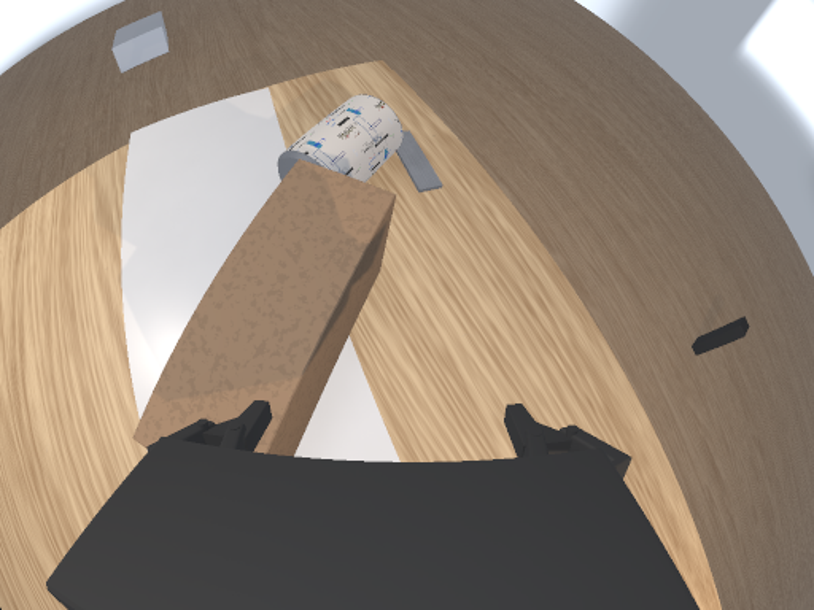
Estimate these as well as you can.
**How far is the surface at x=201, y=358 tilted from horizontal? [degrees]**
0

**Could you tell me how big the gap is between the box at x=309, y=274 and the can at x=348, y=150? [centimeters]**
2.4

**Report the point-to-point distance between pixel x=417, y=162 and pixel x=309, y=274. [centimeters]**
23.4

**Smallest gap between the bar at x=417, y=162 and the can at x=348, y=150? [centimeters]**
1.4

